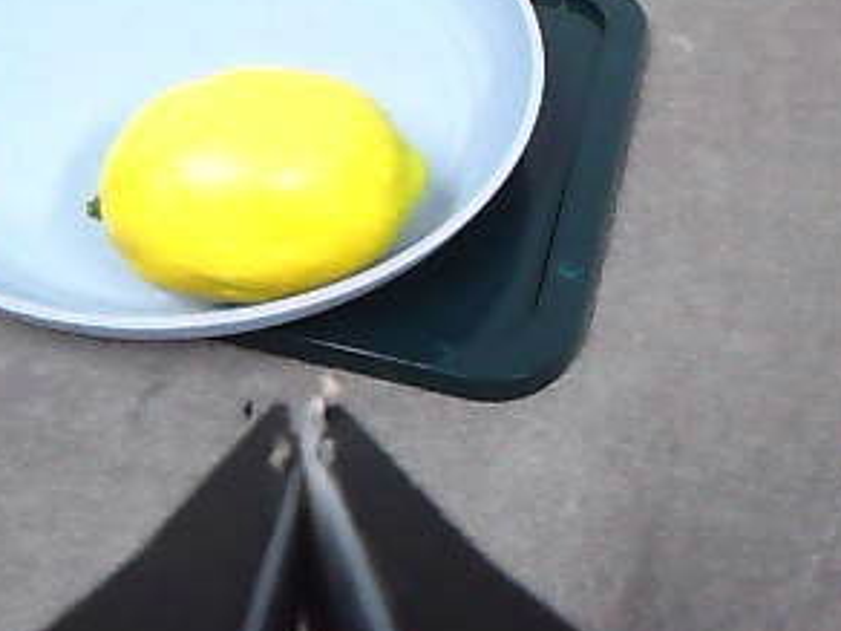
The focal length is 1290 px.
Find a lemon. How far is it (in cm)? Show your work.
Position in the image: (260, 182)
Endpoints: (104, 226), (403, 141)
Size in the image = √((403 − 104)² + (226 − 141)²) = 311 px
Physical size ≈ 7.3 cm
Depth = focal length × physical size / size in the image = 1290 × 7.3 / 311 = 30.3 cm
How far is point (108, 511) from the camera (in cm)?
29.8
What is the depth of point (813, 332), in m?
0.325
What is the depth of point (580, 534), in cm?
29.1
